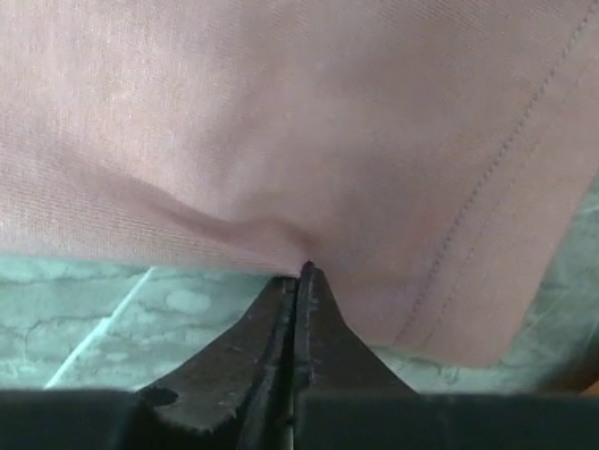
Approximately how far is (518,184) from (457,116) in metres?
0.03

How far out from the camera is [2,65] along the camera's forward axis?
115 mm

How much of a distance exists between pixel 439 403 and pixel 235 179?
0.10 meters

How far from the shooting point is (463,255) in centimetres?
15.5

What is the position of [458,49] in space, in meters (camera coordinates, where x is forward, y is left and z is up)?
(0.129, -0.034, 0.037)

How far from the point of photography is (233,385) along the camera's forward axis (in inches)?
3.16

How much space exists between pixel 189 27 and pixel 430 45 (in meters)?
0.05

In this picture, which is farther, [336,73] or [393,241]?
[393,241]

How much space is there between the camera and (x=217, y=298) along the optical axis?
0.496 feet

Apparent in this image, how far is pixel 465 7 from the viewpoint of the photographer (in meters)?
0.12

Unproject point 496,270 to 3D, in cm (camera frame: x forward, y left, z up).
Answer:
(15.9, -5.1, -1.2)

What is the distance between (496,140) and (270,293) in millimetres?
63

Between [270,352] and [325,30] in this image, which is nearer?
[270,352]

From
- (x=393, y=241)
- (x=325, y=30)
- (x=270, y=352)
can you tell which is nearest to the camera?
(x=270, y=352)

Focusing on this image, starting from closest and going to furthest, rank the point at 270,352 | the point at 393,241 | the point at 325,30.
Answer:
1. the point at 270,352
2. the point at 325,30
3. the point at 393,241

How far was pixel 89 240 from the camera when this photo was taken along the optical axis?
0.436 feet

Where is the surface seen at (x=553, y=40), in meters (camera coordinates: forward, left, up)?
(0.131, -0.055, 0.040)

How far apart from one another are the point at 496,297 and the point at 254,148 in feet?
0.26

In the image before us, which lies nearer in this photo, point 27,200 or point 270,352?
point 270,352

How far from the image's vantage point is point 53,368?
6.05 inches

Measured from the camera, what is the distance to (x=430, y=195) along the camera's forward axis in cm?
14.5

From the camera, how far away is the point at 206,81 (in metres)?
0.12
